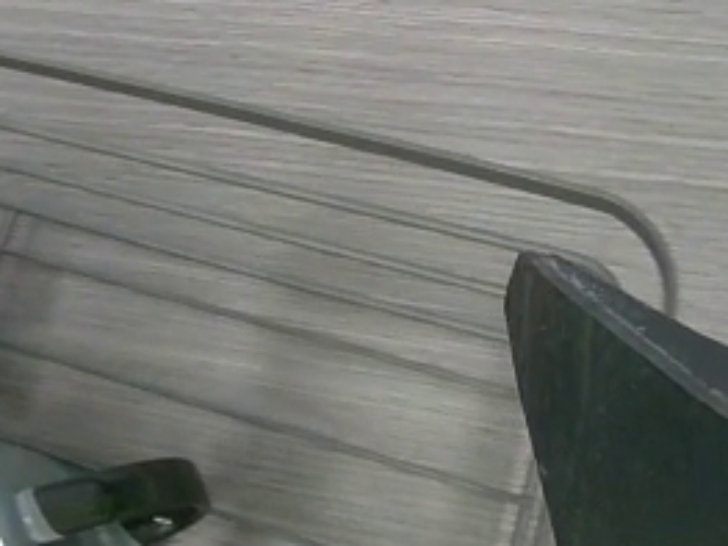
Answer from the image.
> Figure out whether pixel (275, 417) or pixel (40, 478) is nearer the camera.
Pixel (40, 478).
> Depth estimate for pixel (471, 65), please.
0.389 m.
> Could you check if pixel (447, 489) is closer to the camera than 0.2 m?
No.
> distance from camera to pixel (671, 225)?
0.369 m.
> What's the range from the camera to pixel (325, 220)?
0.381 m.
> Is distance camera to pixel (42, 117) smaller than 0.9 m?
Yes.
